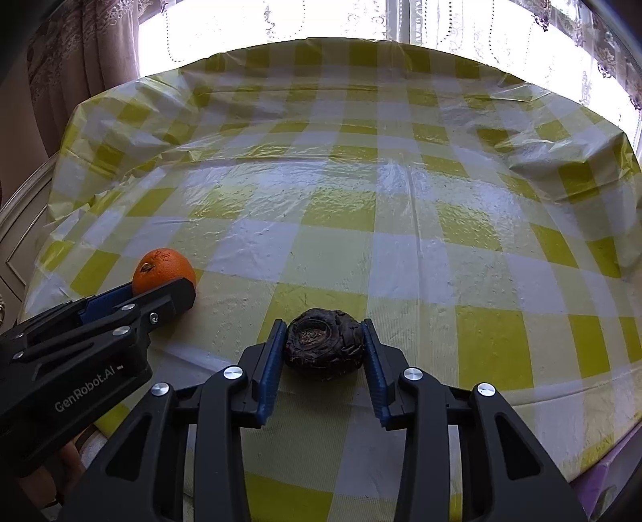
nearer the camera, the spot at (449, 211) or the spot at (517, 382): spot at (517, 382)
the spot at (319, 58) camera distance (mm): 377
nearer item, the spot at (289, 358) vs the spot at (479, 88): spot at (289, 358)
